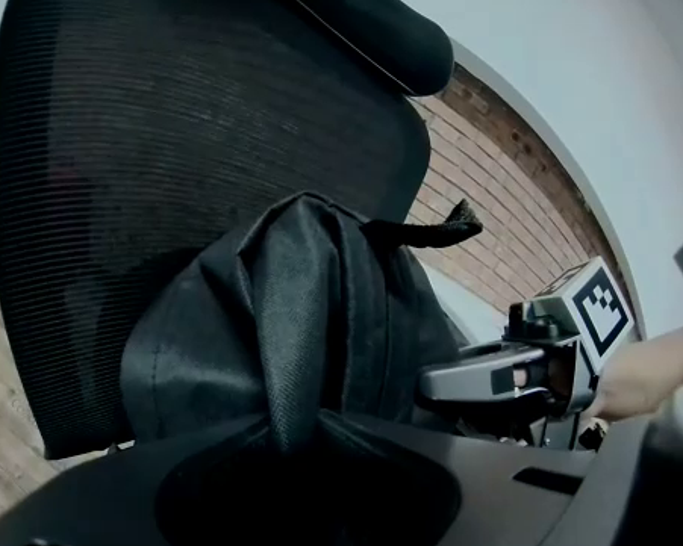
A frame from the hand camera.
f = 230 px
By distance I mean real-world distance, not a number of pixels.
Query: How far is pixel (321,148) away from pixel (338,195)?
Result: 5.9 cm
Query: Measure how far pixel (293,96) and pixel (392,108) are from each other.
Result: 16.7 cm
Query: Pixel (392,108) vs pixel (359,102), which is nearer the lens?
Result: pixel (359,102)
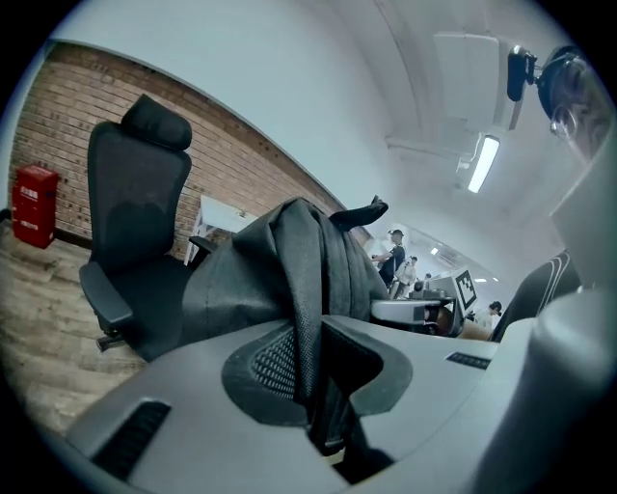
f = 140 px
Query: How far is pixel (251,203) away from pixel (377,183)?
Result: 209.4 cm
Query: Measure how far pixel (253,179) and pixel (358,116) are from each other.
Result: 145.1 cm
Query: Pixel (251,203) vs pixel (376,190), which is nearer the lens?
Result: pixel (251,203)
